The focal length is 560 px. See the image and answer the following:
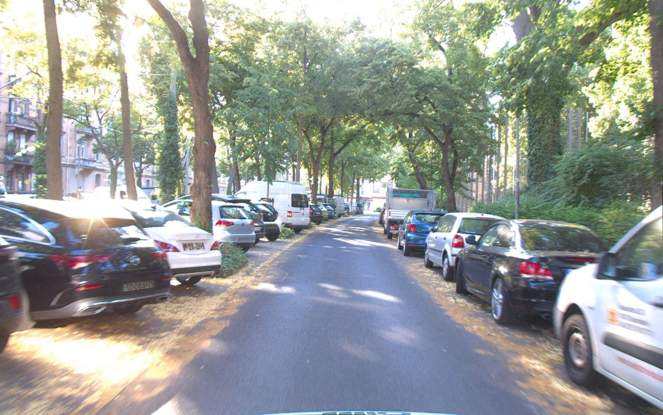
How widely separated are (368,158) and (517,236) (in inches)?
2347

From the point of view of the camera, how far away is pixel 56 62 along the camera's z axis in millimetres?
15540

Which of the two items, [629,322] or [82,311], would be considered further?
[82,311]

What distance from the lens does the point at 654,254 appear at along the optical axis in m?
4.17

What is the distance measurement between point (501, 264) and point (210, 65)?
7.98m

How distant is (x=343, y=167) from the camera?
67304 mm

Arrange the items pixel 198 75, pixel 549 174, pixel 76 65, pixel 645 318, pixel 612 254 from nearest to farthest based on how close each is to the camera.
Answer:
pixel 645 318, pixel 612 254, pixel 198 75, pixel 76 65, pixel 549 174

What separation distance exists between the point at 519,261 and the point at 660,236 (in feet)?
10.6

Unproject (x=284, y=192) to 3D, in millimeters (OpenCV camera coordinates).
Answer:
(-2575, -564, 27312)

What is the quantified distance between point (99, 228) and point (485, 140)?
2732 cm

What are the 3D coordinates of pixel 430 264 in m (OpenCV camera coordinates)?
(2.47, 1.51, 14.67)

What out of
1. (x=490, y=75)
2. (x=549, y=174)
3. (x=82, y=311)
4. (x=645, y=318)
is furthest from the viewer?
(x=549, y=174)

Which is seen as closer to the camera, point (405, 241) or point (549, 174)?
point (405, 241)

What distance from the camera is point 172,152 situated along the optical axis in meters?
26.1

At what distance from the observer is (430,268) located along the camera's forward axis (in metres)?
14.7

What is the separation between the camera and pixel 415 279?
39.7 ft

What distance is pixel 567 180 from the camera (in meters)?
16.6

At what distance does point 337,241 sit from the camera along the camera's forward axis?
2381 cm

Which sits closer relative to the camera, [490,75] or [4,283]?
[4,283]

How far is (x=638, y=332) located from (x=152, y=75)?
2660cm

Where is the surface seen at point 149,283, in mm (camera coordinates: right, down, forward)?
(-2256, 913, 6715)

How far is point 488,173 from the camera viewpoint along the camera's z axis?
1424 inches

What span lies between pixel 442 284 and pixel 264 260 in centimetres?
574
